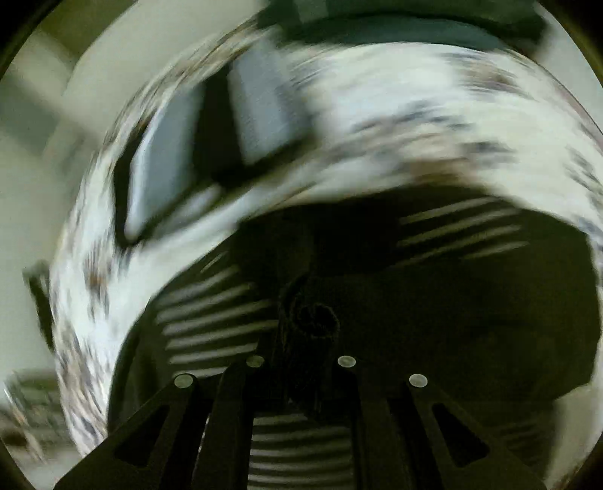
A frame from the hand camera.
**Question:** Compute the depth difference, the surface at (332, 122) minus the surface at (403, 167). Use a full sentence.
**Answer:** The surface at (332, 122) sits deeper in the scene than the surface at (403, 167), by 4.2 cm.

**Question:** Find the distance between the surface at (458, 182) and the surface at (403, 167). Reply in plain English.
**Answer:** Straight-line distance, the surface at (458, 182) to the surface at (403, 167): 6.7 cm.

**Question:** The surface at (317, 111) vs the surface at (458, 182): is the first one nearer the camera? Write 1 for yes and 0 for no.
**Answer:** 0

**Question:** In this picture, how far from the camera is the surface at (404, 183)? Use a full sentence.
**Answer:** The estimated depth of the surface at (404, 183) from the camera is 22.1 cm.

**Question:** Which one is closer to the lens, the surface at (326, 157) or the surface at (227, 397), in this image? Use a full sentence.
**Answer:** Comparing how far the surface at (326, 157) and the surface at (227, 397) are from the camera, the nearer is the surface at (227, 397).

